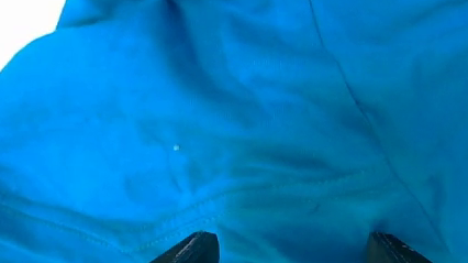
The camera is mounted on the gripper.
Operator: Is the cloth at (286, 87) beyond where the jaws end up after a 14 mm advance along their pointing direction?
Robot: yes
